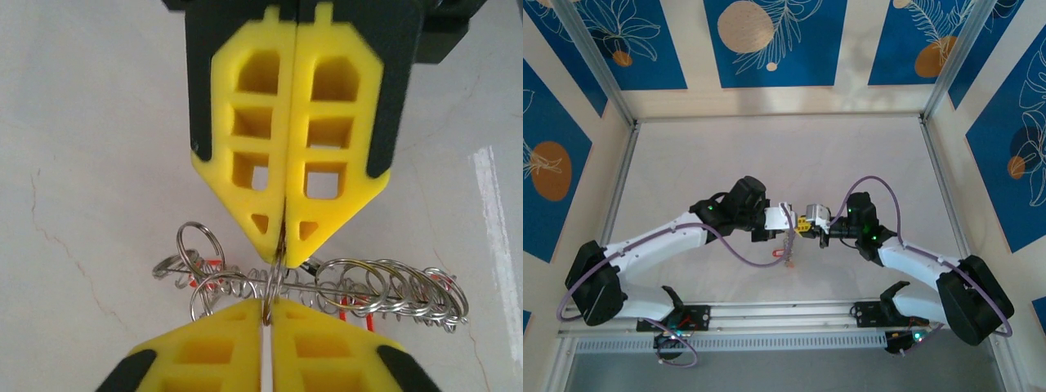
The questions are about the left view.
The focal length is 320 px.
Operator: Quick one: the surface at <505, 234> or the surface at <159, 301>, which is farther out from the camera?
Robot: surface at <159, 301>
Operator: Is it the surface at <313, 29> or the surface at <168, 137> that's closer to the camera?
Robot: surface at <313, 29>
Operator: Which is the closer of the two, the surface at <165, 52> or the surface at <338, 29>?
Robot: surface at <338, 29>
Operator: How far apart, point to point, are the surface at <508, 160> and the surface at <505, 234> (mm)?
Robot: 55
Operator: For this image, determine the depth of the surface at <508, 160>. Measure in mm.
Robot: 228
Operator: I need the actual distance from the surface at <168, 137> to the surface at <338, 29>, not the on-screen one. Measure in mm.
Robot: 272
